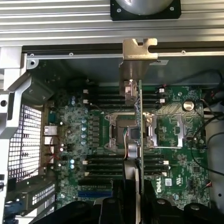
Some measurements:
Q: Kindly provide the distance between the surface at column 55, row 23 and the surface at column 205, row 100. Round it. Tell me briefly.
A: Approximately 37 cm.
Q: Camera-to-surface at column 10, row 165 range? Round it. Tell me briefly.
A: Depth: 22 cm.
Q: Do you think the surface at column 205, row 100 or the surface at column 30, row 78 is closer to the camera? Answer in a sentence.
A: It looks like the surface at column 30, row 78 is nearer.
Q: What is the distance between the camera and the surface at column 55, row 23? Round it. Tell me briefly.
A: I'd say 43 cm.
Q: I need to know: is the surface at column 80, row 47 over 10 cm from the camera? Yes or no?
A: Yes.
